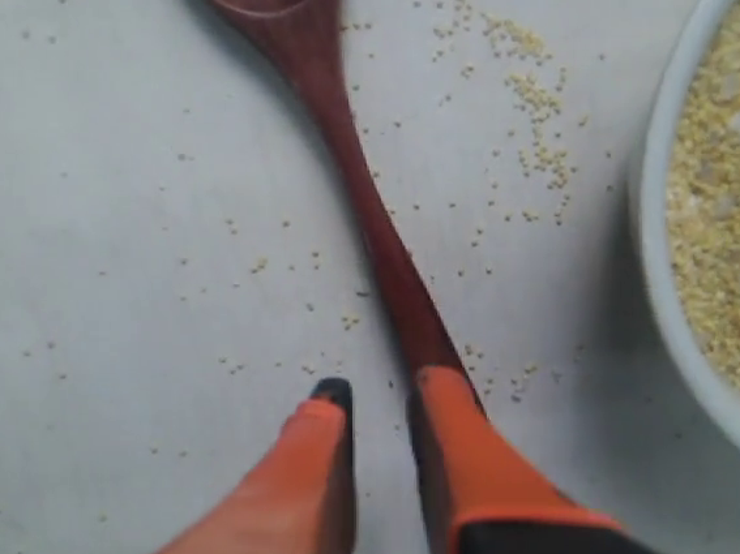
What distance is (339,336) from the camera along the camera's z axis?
166 mm

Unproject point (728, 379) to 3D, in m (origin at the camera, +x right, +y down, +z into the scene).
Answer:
(0.074, 0.021, 0.134)

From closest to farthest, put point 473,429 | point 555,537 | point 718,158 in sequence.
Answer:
1. point 555,537
2. point 473,429
3. point 718,158

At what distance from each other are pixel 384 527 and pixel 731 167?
12.2 centimetres

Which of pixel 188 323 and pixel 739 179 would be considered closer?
pixel 739 179

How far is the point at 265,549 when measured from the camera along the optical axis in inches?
2.71

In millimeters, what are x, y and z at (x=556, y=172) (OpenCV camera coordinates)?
(47, -26, 162)

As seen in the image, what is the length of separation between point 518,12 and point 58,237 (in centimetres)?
12.5

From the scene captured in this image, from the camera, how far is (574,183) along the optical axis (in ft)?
0.53

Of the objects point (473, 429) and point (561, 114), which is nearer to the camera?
point (473, 429)

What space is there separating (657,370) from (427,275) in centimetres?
6.7

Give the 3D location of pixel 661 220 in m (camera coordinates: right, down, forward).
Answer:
(0.050, -0.010, 0.109)

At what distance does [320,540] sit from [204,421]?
0.10 m

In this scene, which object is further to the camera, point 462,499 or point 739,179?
point 739,179

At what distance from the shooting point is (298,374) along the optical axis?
0.549 feet

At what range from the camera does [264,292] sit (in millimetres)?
163

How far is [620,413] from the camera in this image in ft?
0.57

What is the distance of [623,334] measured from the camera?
170 millimetres

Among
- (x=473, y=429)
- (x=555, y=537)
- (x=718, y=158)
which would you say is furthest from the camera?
(x=718, y=158)

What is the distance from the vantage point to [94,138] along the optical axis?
0.16m

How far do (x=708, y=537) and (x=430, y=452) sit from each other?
0.12 metres

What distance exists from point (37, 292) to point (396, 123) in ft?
0.32

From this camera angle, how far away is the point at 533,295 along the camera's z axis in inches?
6.58
